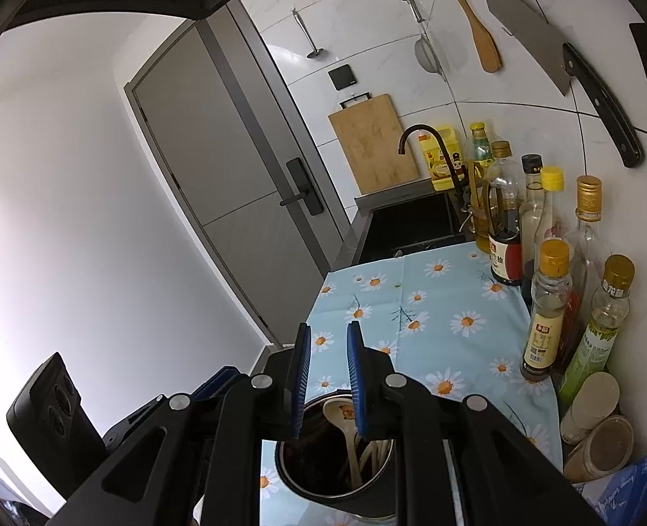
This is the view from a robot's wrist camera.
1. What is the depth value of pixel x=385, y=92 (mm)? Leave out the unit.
837
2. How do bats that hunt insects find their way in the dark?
They make high-pitched calls and listen for the echoes.
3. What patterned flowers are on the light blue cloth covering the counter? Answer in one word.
Daisies
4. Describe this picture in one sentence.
A robot gripper with blue-lined fingers reaches over a kitchen counter with a daisy-patterned cloth, a dark pot holding utensils, a row of bottles along the tiled wall, and a sink near a grey door.
